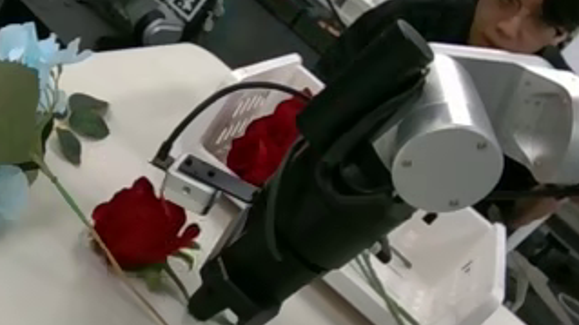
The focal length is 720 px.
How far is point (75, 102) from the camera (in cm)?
76.4
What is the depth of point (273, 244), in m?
0.497
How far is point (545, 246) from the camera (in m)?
3.893
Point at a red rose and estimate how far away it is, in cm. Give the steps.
Location: (138, 226)
Opposite edges: (120, 190), (168, 259)
Size in pixels = sqrt((168 - 120)^2 + (259 - 190)^2) = 84 px
True size: about 7.2 cm
Distance = focal length * true size / size in pixels = 720 * 7.2 / 84 = 61.7 cm
